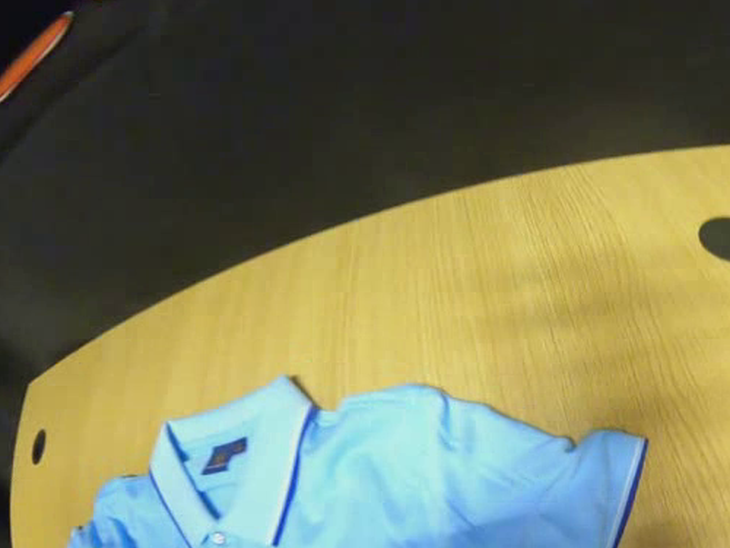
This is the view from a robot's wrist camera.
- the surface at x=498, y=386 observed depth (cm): 25.6
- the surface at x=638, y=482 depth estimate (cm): 17.5
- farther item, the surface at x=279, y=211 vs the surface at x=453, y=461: surface at x=279, y=211
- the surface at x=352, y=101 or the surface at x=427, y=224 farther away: surface at x=427, y=224
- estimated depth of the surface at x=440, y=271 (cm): 35.0
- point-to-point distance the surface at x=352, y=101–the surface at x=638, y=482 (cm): 33.9
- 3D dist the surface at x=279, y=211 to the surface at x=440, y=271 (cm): 17.4
